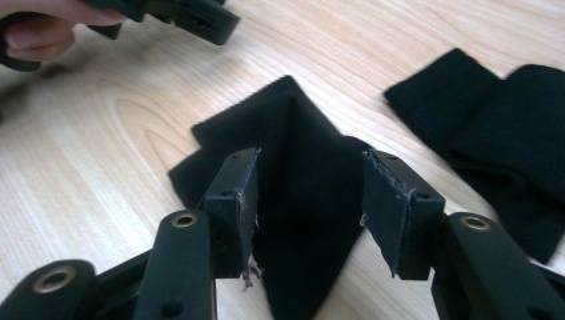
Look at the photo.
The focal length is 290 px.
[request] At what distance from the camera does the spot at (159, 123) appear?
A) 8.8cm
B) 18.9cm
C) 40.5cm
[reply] B) 18.9cm
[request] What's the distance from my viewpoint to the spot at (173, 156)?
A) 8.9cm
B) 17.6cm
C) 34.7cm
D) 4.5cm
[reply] B) 17.6cm
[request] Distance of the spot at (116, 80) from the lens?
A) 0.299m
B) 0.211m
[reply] B) 0.211m
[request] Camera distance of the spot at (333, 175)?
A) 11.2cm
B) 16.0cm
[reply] B) 16.0cm
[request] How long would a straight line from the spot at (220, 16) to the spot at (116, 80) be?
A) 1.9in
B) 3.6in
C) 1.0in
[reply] B) 3.6in
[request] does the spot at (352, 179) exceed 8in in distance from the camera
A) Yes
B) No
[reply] B) No
